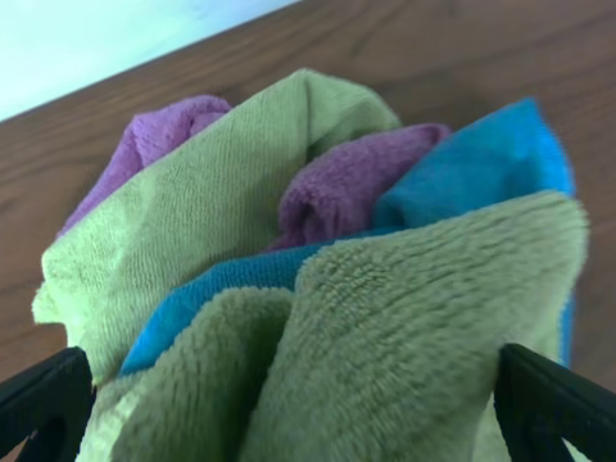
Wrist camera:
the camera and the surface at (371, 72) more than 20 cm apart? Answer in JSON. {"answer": true}
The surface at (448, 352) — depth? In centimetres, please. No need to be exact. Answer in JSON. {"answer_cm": 9}
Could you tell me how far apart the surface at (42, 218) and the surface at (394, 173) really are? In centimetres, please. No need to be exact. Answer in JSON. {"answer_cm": 22}
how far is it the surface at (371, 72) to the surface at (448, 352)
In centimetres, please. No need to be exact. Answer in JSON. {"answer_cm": 22}
